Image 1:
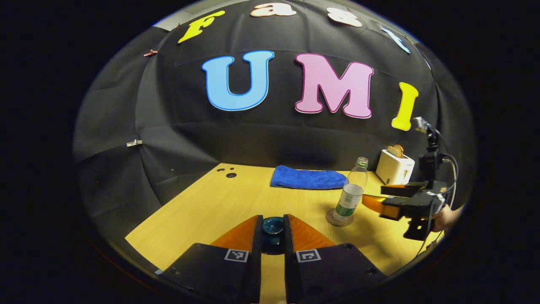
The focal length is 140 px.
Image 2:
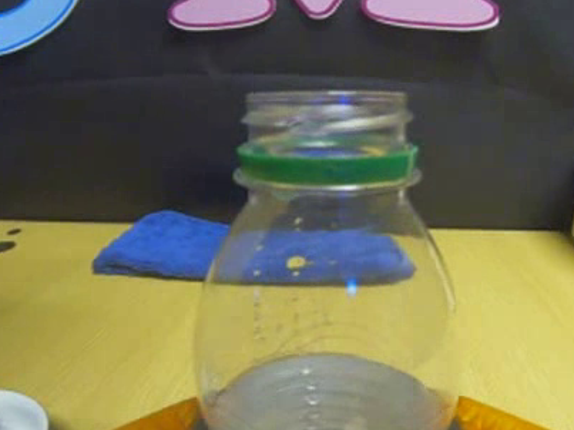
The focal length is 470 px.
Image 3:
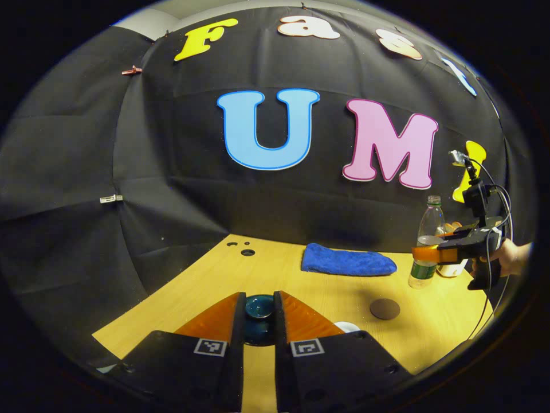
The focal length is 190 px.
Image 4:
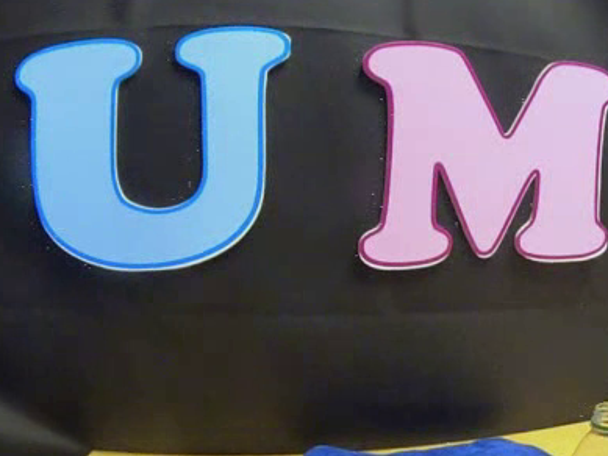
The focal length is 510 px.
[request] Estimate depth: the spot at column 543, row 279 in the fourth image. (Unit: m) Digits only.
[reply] 0.616
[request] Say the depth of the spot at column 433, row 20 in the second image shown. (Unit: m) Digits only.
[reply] 0.440
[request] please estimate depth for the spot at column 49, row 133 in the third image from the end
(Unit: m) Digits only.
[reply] 0.556
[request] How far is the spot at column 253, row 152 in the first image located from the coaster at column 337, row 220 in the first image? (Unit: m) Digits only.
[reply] 0.508
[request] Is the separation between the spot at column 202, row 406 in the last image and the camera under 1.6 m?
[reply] yes
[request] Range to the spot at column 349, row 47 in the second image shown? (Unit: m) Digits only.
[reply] 0.469
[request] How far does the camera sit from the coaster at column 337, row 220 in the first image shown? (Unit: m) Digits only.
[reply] 0.338
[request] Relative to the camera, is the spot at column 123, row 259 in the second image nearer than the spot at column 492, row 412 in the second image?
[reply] no
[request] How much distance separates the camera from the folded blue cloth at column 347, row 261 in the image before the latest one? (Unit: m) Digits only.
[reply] 0.614
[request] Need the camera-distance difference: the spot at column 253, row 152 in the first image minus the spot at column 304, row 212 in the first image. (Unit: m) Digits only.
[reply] 0.271
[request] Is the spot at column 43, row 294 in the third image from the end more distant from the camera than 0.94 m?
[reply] no
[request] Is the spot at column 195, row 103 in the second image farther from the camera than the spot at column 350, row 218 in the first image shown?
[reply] yes
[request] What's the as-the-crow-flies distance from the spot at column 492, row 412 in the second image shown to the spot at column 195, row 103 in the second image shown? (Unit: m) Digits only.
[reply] 0.490
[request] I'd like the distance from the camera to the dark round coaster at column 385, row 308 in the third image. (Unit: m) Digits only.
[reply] 0.369
